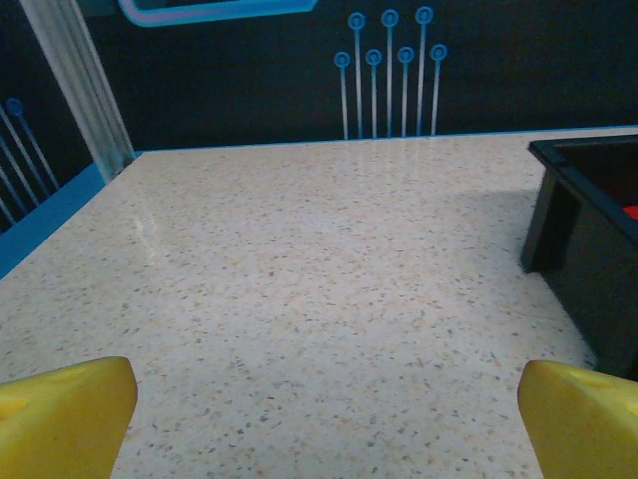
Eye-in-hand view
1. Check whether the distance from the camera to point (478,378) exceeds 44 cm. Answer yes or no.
No
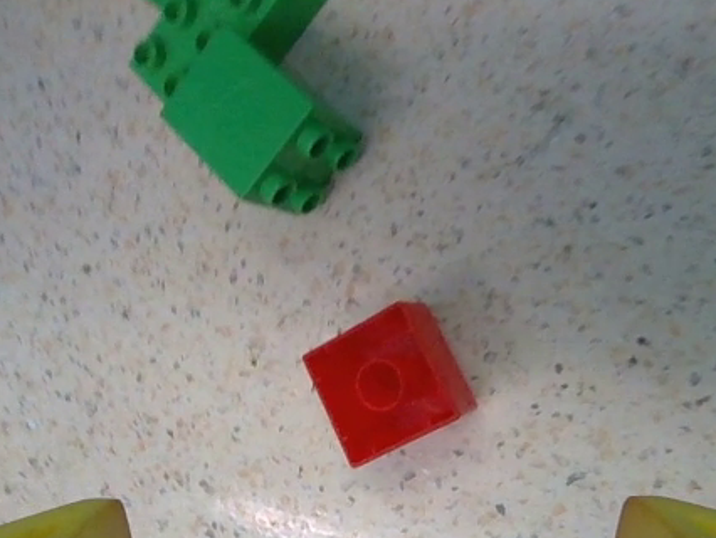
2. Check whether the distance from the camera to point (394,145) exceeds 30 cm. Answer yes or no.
No
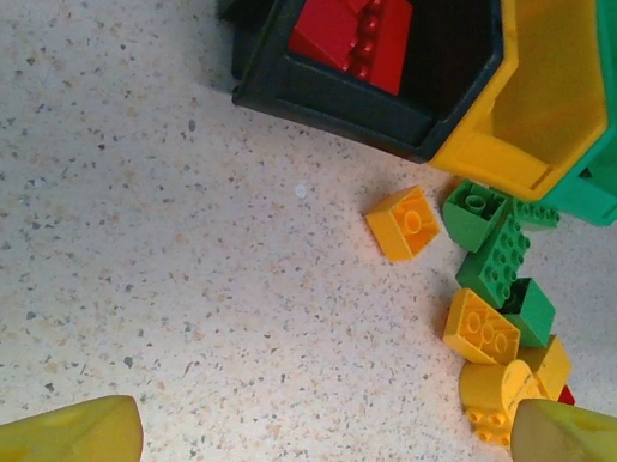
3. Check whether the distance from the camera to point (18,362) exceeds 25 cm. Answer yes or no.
No
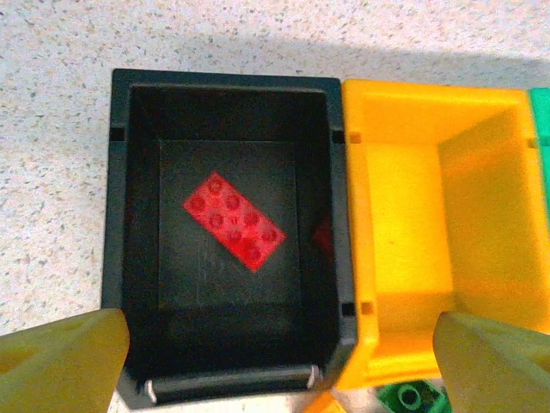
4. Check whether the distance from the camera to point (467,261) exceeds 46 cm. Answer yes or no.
No
